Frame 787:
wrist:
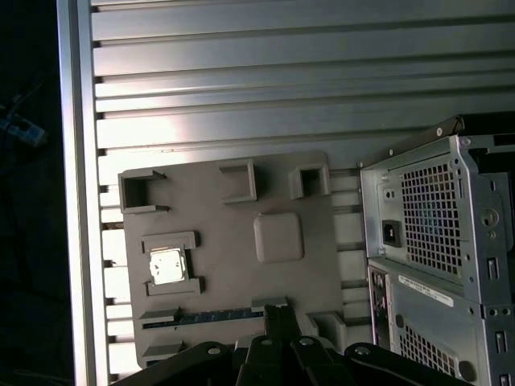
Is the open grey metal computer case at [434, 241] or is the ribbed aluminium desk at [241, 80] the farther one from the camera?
The ribbed aluminium desk is farther.
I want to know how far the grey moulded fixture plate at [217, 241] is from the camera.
The grey moulded fixture plate at [217, 241] sits about 33.2 cm away.
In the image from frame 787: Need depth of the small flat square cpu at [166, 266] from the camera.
Around 31.8 cm.
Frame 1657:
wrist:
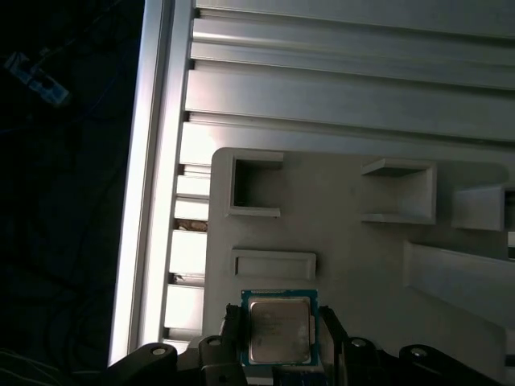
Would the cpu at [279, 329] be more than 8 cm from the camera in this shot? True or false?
True.
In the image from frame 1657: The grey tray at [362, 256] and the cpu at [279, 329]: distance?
Roughly 10.2 cm.
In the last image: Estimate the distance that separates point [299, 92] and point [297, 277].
Looks like 13.5 cm.
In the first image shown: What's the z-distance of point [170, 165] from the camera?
I'd say 33.5 cm.
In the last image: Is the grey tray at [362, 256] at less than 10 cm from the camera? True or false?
False.
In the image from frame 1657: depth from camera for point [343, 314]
22.6 cm from the camera.
